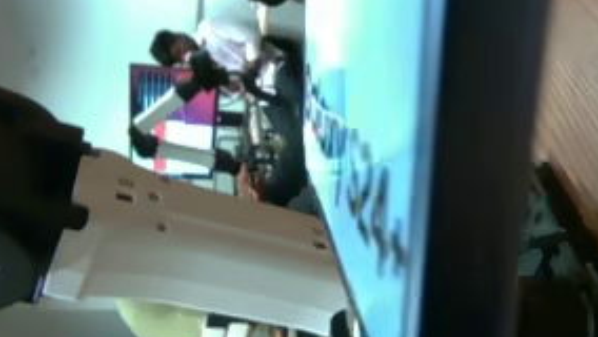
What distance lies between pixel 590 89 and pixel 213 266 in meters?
0.326

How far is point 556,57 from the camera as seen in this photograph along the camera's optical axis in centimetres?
56.1

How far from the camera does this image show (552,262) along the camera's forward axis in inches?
19.06

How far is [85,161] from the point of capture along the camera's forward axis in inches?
13.75

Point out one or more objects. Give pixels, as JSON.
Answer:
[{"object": "phone", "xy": [405, 102]}]

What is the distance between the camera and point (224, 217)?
0.361 meters

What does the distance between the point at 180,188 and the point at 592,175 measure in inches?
12.17

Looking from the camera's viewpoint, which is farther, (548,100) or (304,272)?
(548,100)

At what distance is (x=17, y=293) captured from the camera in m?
0.319

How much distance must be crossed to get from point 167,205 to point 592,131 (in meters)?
0.326

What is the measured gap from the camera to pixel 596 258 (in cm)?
46.1

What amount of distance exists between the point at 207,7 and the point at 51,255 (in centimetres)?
416.6

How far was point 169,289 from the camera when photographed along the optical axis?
0.355 m

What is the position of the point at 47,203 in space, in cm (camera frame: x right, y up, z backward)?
(-11.2, -1.6, -32.0)

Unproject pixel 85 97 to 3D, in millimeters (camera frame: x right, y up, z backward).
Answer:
(-1337, 441, -4539)

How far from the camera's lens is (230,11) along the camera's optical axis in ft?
14.274
